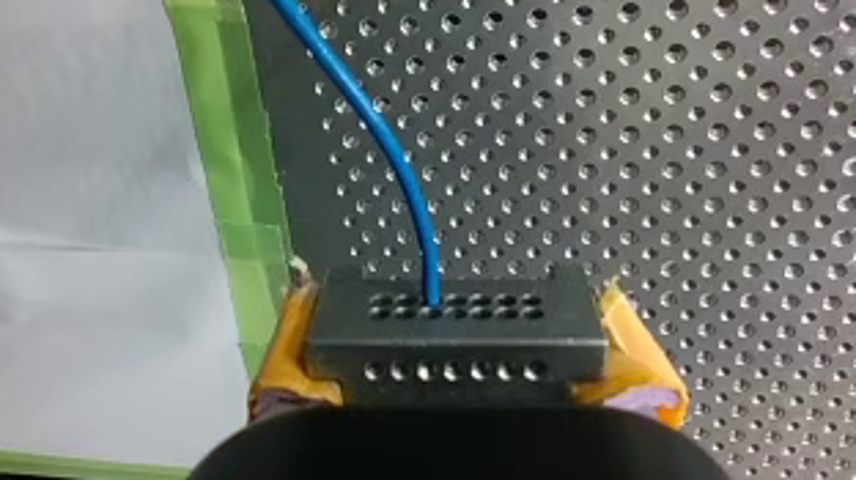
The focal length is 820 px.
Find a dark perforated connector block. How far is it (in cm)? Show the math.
Position in the image: (489, 349)
Opposite edges: (308, 338), (601, 334)
Span in pixels = √((601 - 308)² + (338 - 334)²) = 293 px
Actual span ≈ 4.3 cm
Depth = focal length × actual span / span in pixels = 820 × 4.3 / 293 = 12.0 cm
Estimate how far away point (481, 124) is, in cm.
40.8
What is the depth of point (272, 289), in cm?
49.2
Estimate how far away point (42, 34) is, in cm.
43.4
